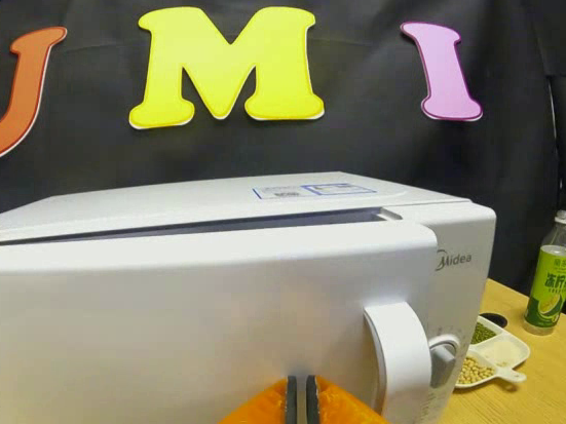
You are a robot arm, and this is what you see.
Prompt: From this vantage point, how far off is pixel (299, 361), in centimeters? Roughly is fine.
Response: 13cm

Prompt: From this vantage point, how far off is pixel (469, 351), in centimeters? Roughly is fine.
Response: 33cm

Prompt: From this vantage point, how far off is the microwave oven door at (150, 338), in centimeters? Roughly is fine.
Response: 11cm

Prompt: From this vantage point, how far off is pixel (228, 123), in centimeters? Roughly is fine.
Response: 56cm

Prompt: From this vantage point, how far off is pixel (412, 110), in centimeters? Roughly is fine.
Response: 62cm

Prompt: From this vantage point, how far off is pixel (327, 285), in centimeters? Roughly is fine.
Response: 12cm

